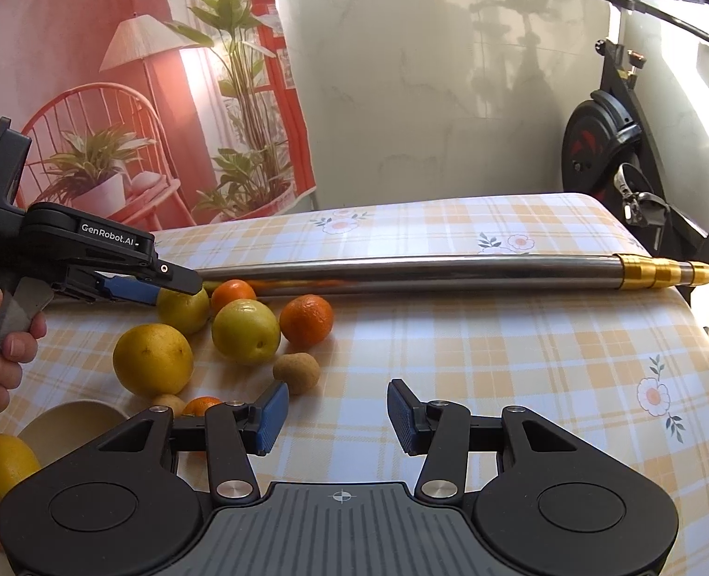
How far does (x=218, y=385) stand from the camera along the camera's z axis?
0.741 ft

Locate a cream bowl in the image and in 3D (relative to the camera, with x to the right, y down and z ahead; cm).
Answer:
(67,421), at (-21.7, 9.8, 18.2)

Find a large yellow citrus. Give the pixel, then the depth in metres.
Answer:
(152, 360), 0.192 metres

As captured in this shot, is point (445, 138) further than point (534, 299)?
Yes

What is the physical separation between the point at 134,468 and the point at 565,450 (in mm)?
93

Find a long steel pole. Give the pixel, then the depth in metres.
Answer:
[424, 271], 0.254 metres

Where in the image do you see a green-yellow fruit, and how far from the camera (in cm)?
[245, 331], 21.3 cm

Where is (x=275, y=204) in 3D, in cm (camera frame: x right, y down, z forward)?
(-25.6, -27.5, 110.4)

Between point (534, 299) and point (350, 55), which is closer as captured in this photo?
point (534, 299)

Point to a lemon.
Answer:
(7, 462)

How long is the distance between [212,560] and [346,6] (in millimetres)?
1368

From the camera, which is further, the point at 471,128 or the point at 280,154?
the point at 471,128

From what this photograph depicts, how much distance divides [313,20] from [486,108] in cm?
71.0

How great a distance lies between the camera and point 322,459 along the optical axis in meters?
0.175

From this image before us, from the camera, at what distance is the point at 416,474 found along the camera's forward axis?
0.160 metres

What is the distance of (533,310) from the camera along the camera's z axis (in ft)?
0.774

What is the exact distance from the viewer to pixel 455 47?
994 millimetres

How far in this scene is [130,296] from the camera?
24.4cm

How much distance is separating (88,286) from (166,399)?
0.118 meters

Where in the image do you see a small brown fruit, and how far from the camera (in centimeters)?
[297,373], 20.2 centimeters

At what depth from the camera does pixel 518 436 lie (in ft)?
0.225

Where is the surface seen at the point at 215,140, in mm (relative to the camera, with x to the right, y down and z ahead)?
(-383, -419, 860)

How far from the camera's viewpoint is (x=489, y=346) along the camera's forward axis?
0.219 meters
